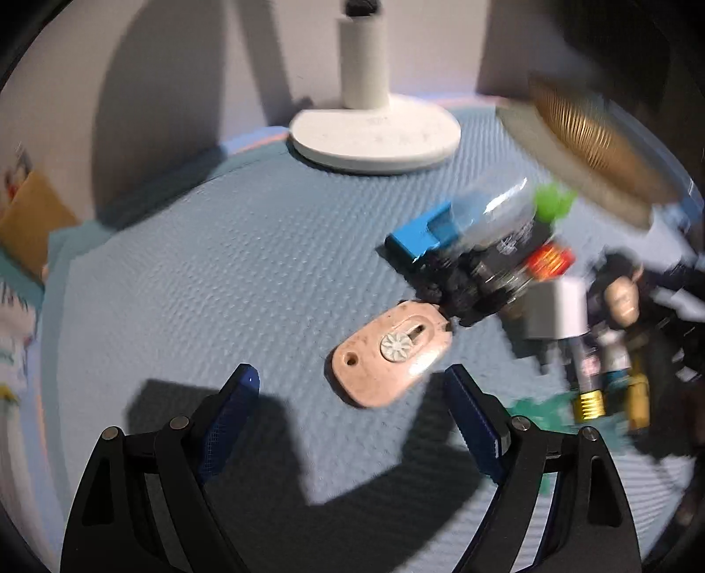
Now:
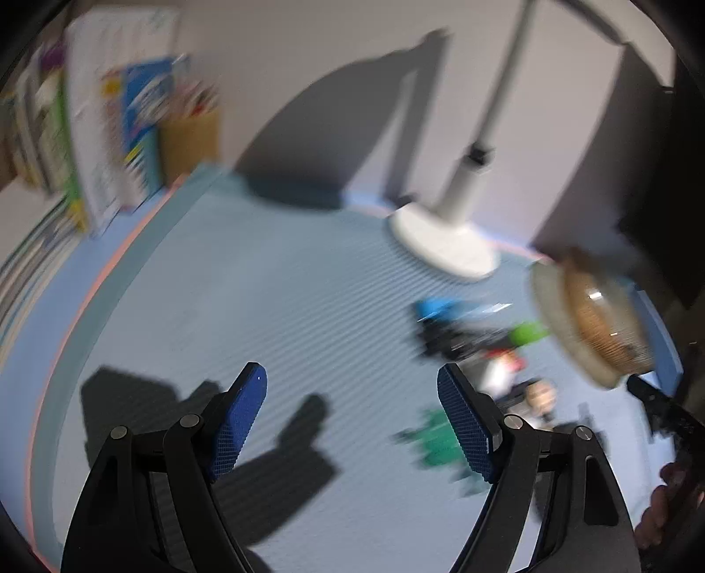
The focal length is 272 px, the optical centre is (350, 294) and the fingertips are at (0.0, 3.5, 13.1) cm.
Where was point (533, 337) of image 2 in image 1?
[562, 206]
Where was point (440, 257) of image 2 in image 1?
[383, 155]
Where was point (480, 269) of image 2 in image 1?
[441, 141]
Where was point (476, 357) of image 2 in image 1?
[517, 276]
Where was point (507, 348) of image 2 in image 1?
[544, 239]
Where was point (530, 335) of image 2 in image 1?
[556, 204]
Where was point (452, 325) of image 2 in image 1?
[460, 244]
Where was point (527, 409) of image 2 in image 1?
[614, 330]
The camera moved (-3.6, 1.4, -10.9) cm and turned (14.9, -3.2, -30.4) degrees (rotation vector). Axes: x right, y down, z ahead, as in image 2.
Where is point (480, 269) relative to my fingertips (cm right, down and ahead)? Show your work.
Same point in image 1: (441, 141)
Lens distortion: too large to triangulate
Depth by eye ≈ 30.7 cm
Right of the camera ≈ 16.1 cm
Down from the camera ≈ -3.1 cm
From the fingertips = (right, down, depth) - fingertips = (16.1, -3.1, 30.7) - (0.0, 3.5, 13.1) = (16.1, -6.6, 17.6) cm
Between the fingers? no
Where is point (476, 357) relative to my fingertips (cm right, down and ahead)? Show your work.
Same point in image 1: (517, 276)
Lens distortion: large, but it has little effect on this depth
With the camera's turn undone = (517, 276) rotated by (-14.9, 3.2, 30.4) degrees = (514, 446)
Disparity in y = 446 - 357 = 89 px
Pixels from centre = 446 - 294 = 152 px
Depth = (focal length * move down - pixels from centre * move ahead) / disparity = (272 * 1.4 - 152 * (-10.9)) / 89 = (380.8 - (-1656.8)) / 89 = 2037.6 / 89 = 22.9 cm
Right of the camera ≈ 11.8 cm
Down from the camera ≈ 5.8 cm
From the fingertips = (right, down, depth) - fingertips = (11.8, 5.8, 22.9) - (0.0, 3.5, 13.1) = (11.8, 2.3, 9.8) cm
Between the fingers? no
